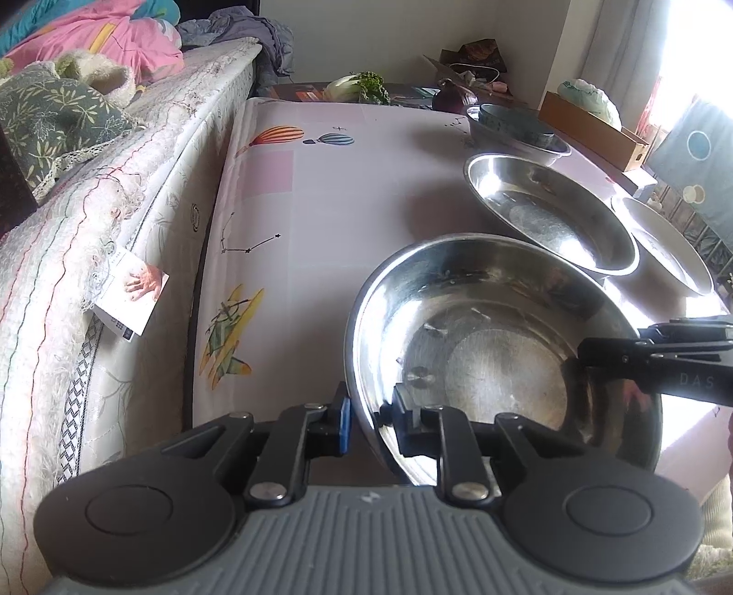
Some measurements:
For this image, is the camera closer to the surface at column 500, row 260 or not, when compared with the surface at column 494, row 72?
yes

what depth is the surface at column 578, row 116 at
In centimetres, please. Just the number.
86.0

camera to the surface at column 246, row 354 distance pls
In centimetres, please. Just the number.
18.6

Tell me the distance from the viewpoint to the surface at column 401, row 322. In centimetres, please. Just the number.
19.1

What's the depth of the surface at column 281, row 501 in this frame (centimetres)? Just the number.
5.7

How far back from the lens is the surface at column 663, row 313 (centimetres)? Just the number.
26.1

